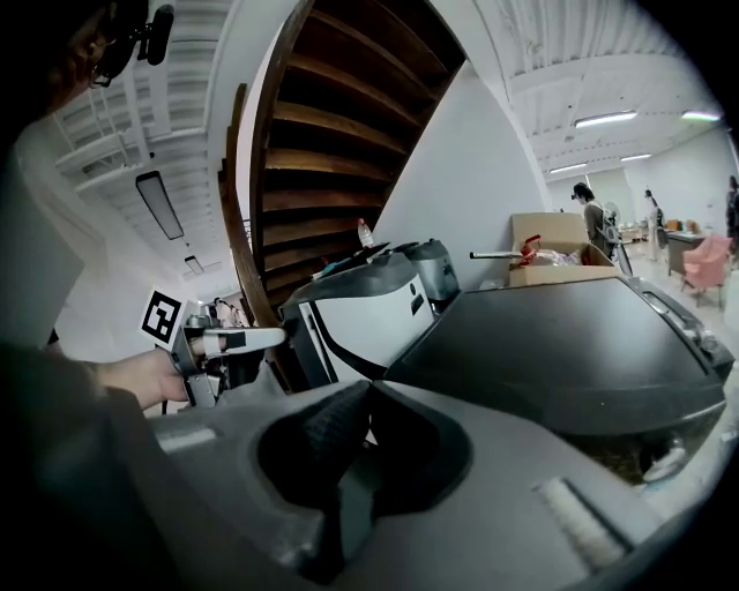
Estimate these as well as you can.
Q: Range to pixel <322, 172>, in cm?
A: Roughly 104.5 cm
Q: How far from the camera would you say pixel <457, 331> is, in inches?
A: Roughly 16.2 in
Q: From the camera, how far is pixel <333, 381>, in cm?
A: Roughly 72.8 cm
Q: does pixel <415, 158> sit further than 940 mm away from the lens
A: Yes
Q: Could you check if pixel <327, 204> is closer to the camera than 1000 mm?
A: No
